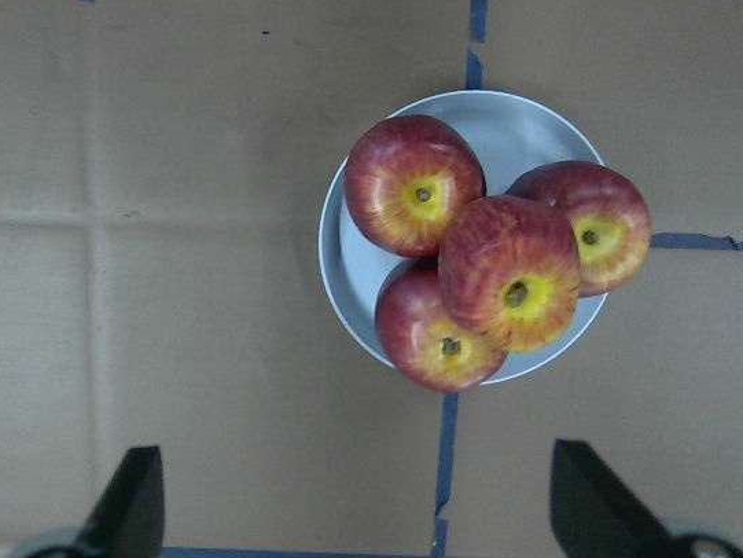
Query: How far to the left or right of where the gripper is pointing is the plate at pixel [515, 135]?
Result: Right 11.4 centimeters.
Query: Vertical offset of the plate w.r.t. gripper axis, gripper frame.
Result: Up 9.3 centimeters.
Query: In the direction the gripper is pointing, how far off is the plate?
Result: 23.4 centimeters.
